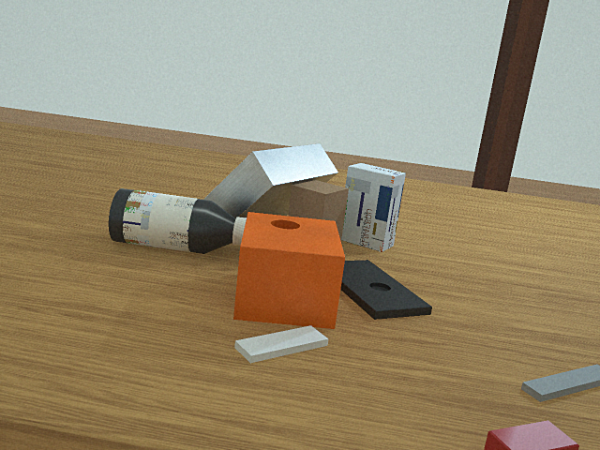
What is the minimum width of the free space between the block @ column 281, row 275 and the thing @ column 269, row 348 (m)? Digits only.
0.010
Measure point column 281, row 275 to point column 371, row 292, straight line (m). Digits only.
0.116
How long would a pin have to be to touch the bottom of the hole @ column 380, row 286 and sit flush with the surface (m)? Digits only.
0.004
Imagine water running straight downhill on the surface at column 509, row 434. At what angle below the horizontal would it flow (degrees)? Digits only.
0
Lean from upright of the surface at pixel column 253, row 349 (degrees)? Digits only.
89
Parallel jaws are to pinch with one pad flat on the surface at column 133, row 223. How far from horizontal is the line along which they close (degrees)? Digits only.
4
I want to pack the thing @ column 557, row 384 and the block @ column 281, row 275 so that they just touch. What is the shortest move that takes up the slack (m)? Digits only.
0.150
